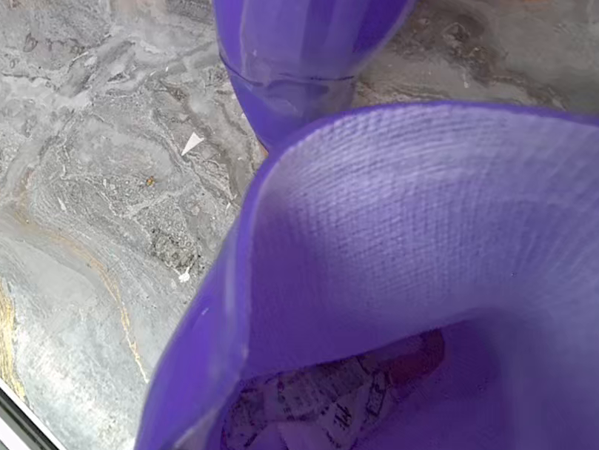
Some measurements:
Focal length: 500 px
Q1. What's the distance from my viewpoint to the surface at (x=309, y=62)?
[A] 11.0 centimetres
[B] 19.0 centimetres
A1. [B]

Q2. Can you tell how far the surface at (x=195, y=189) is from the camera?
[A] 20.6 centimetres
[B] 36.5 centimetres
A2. [B]

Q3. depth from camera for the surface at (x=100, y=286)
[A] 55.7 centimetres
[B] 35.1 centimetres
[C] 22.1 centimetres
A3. [B]

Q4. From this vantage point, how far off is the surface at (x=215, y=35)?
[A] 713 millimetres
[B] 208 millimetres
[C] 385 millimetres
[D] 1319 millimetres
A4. [C]

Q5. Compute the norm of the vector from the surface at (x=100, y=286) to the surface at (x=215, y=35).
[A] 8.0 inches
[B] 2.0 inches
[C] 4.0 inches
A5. [A]

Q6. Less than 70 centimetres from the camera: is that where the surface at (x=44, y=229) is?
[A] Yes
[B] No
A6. [A]

